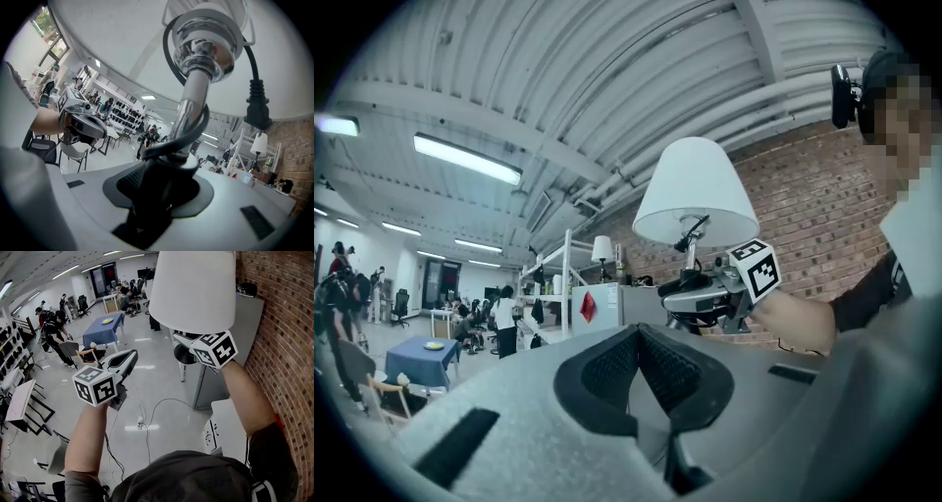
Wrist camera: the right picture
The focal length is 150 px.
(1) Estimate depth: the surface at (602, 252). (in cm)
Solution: 102.2 centimeters
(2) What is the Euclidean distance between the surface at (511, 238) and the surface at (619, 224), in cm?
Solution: 330.8 centimeters
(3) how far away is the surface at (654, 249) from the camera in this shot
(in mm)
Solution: 1387 millimeters
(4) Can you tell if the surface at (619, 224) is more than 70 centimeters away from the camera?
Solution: Yes
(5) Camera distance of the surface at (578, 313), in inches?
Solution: 37.6 inches
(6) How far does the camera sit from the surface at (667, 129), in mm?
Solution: 1159 millimeters
